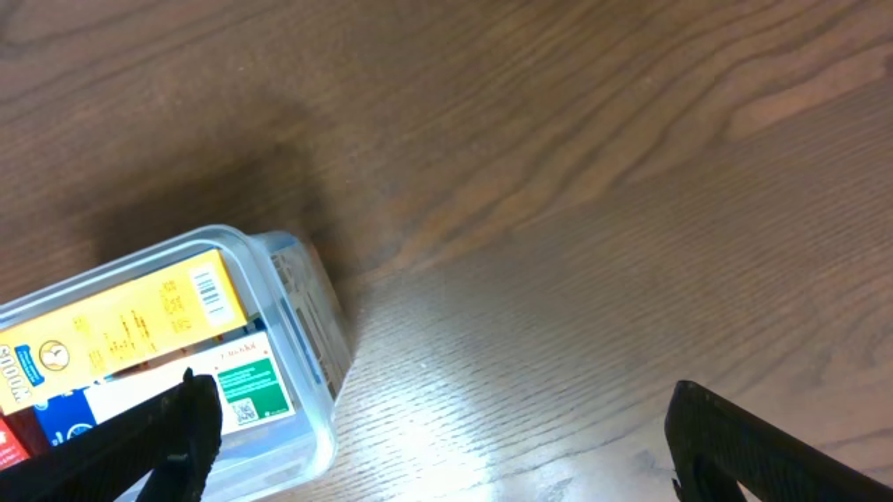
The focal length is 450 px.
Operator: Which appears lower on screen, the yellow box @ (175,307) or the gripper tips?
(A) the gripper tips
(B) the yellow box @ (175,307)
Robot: A
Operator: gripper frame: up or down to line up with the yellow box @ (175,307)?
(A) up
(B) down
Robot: B
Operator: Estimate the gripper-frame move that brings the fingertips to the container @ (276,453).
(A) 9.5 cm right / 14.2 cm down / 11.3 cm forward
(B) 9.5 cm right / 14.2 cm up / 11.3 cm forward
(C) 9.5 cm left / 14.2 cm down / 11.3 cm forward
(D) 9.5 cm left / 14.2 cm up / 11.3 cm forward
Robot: C
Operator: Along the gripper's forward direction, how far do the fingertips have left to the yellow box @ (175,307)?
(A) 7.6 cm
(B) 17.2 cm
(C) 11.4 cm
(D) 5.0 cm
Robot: C
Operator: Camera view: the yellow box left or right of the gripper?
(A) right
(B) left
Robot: B
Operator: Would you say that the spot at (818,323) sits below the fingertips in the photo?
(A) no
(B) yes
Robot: A
